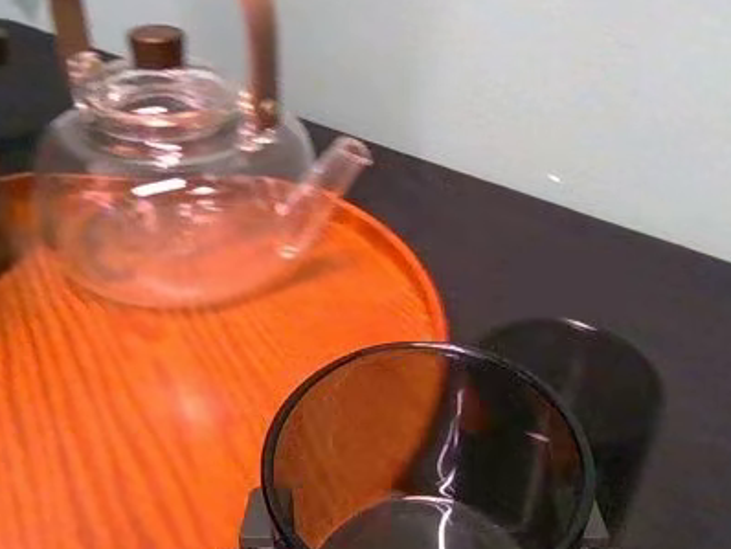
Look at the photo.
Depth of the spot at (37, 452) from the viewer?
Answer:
28.1 cm
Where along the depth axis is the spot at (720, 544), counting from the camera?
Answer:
24.8 cm
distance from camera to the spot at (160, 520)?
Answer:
25.4 cm
